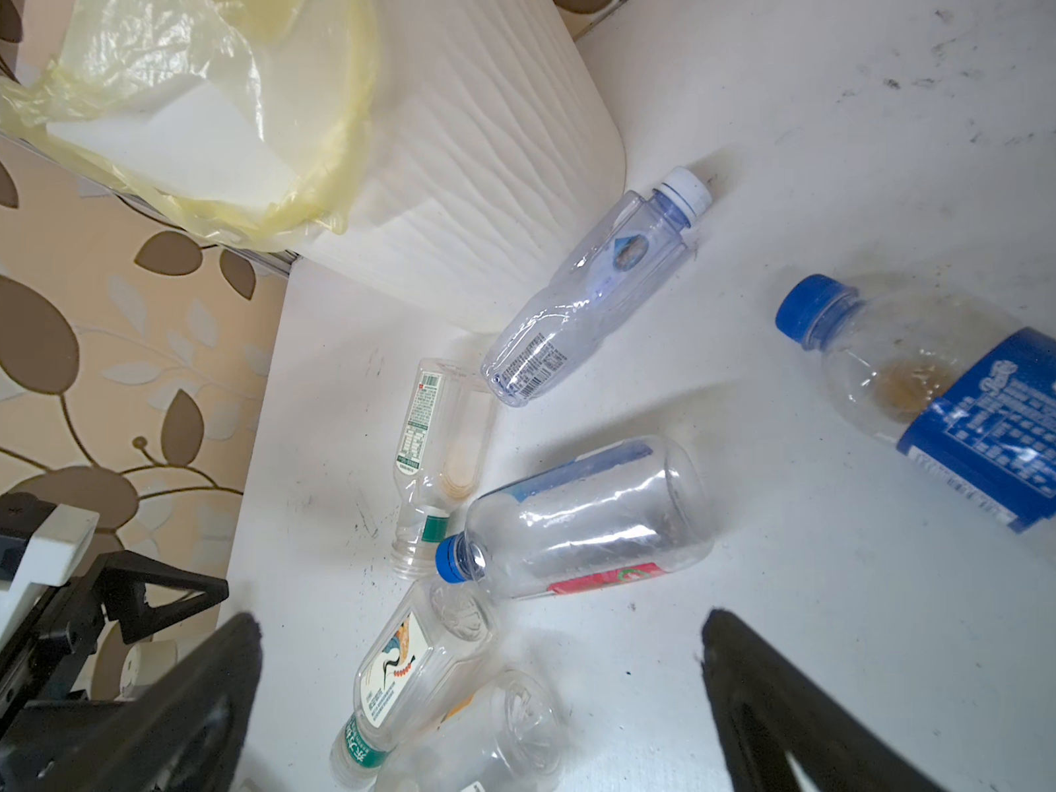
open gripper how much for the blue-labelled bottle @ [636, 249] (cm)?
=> about 5.5 centimeters
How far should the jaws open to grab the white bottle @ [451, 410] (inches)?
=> about 2.9 inches
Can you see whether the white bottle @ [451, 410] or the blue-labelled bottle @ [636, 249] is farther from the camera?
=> the white bottle
